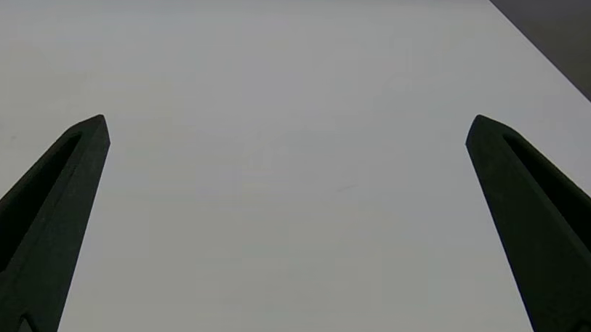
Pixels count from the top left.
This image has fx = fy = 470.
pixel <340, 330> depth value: 25.6 centimetres
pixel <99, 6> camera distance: 52.9 centimetres
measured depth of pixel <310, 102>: 40.0 centimetres
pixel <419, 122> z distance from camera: 38.5 centimetres
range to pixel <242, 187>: 32.6 centimetres
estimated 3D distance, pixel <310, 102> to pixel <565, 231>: 31.7 centimetres
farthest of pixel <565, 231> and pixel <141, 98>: pixel <141, 98>
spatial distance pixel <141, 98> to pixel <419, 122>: 23.4 centimetres
